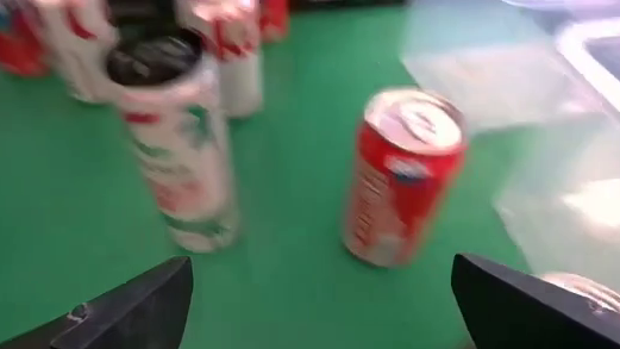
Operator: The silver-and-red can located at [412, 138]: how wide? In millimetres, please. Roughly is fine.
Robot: 55 millimetres
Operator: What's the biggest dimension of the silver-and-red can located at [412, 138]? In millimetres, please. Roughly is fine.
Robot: 125 millimetres
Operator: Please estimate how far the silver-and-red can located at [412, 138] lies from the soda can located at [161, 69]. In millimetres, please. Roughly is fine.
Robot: 139 millimetres
